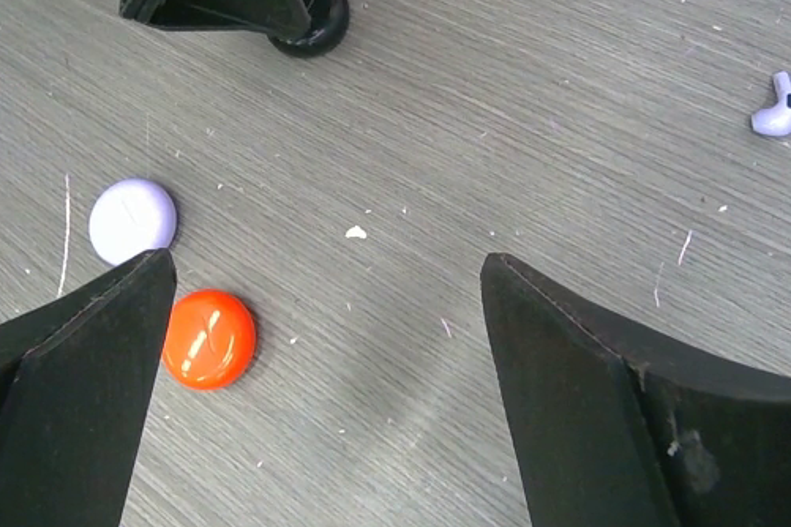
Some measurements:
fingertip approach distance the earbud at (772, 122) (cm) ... 11.7
